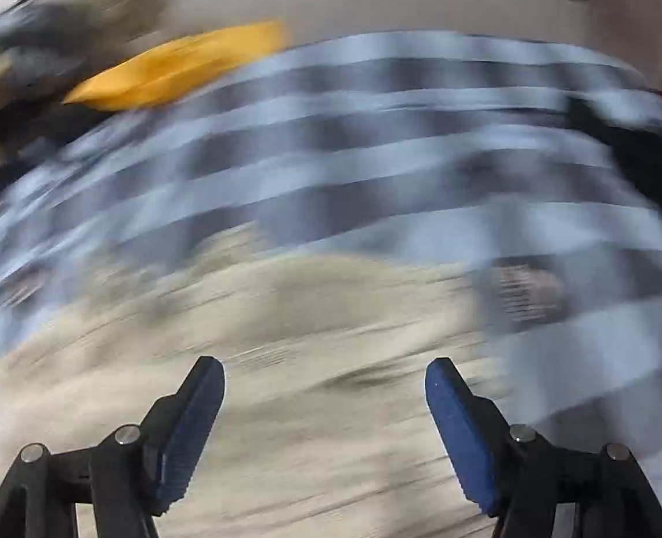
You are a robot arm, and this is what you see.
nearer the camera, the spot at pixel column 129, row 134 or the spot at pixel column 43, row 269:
spot at pixel column 43, row 269
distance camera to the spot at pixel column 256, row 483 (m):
0.210
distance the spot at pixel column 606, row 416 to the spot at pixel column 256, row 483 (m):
0.286
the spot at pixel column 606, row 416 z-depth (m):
0.216
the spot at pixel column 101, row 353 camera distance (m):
0.298
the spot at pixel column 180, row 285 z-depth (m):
0.301
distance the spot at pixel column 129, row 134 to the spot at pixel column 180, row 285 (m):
0.452
